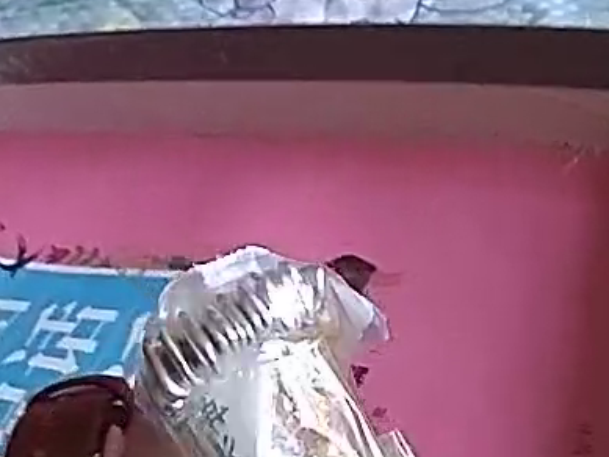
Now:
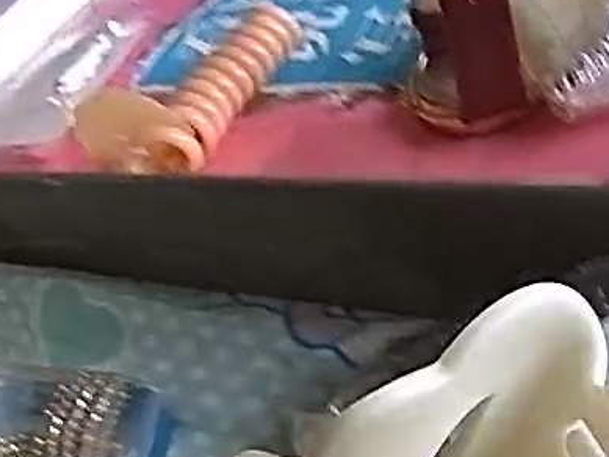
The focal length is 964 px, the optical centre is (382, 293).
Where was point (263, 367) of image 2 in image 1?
out of view
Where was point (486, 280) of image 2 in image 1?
out of view
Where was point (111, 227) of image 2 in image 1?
out of view
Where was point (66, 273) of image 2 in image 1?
out of view
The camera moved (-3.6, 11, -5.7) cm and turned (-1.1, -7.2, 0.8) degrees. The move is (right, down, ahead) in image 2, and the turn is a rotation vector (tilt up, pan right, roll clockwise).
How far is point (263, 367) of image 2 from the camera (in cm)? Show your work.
Same point in image 1: out of view, so can't triangulate
Depth ≈ 20.2 cm
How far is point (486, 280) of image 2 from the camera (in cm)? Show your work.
Same point in image 1: out of view, so can't triangulate
Depth ≈ 17.7 cm
